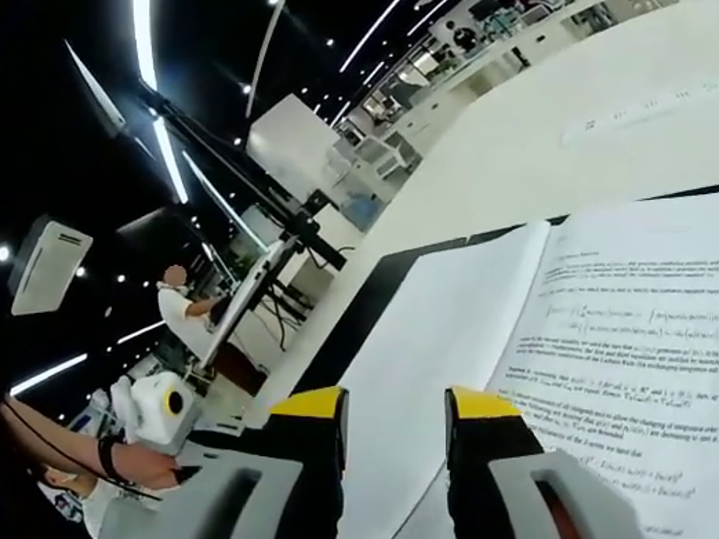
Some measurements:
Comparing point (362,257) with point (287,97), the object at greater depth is point (287,97).
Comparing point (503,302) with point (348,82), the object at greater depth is point (348,82).
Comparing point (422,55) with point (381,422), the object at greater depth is point (422,55).
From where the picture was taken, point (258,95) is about 3.86 m away.
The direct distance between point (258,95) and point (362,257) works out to 4.60 m.
